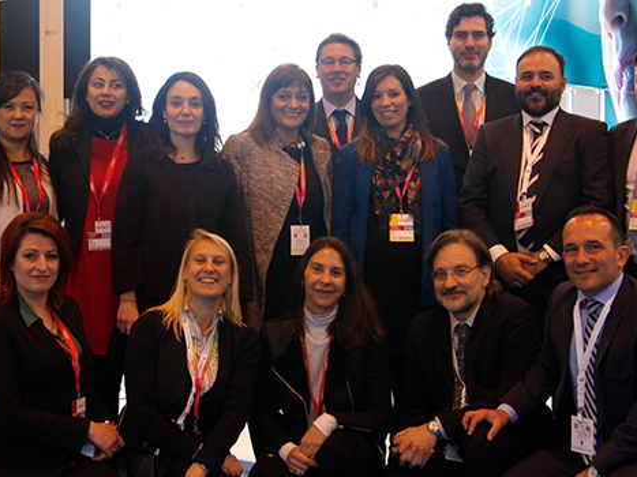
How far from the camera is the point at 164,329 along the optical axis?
8.46 feet

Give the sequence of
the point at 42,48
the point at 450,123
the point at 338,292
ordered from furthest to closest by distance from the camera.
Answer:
the point at 42,48 > the point at 450,123 > the point at 338,292

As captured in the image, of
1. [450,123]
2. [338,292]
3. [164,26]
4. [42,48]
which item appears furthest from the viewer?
[164,26]

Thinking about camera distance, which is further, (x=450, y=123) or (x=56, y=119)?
(x=56, y=119)

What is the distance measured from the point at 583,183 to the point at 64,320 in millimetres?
1849

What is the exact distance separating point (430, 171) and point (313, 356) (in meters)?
0.81

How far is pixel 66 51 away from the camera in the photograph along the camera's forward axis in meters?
4.41

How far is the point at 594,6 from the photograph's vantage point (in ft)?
23.9

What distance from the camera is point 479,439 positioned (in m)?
2.53

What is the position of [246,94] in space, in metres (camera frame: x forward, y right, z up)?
(6.00, -0.55, 1.09)

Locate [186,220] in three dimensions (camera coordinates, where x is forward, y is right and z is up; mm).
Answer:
(2781, -469, 65)

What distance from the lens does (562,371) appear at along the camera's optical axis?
247cm

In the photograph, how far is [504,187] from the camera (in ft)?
9.53

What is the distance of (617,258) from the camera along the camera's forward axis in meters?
2.38

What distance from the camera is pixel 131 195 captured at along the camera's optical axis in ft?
9.02

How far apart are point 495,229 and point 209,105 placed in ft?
3.74

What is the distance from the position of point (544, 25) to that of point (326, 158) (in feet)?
15.4

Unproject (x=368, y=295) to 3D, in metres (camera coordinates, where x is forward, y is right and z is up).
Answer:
(2.75, 0.17, -0.20)

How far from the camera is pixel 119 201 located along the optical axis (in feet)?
9.01

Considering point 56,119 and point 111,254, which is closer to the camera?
point 111,254

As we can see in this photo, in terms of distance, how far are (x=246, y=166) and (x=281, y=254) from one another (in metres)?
0.36

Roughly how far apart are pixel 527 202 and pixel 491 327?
1.63 ft

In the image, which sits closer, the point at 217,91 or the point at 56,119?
the point at 56,119
